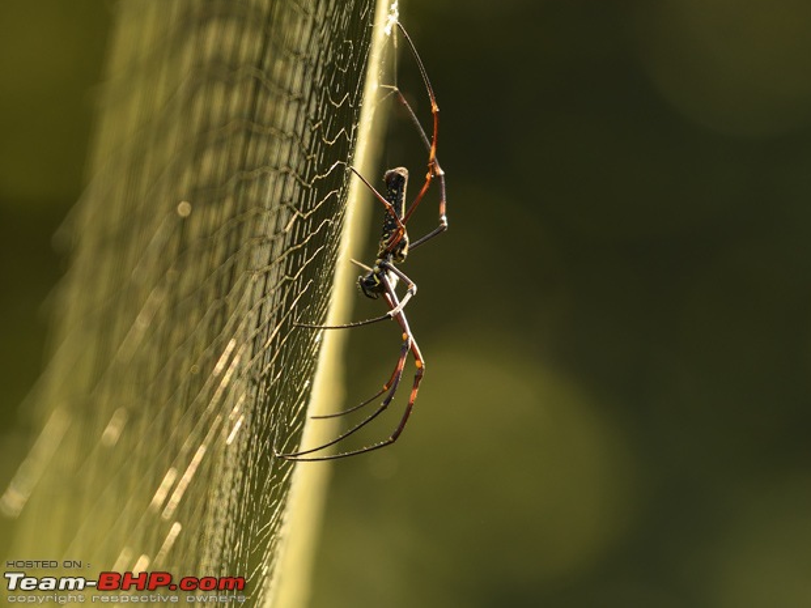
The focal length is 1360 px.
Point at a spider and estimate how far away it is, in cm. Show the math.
Position in the image: (391, 277)
Opposite edges: (356, 454), (407, 34)
Apparent size = sqrt((407 - 356)**2 + (454 - 34)**2) = 423 px
True size ~ 14.0 cm
Distance from the camera = focal length * true size / apparent size = 1360 * 14.0 / 423 = 45.0 cm
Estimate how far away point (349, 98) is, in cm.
36.6
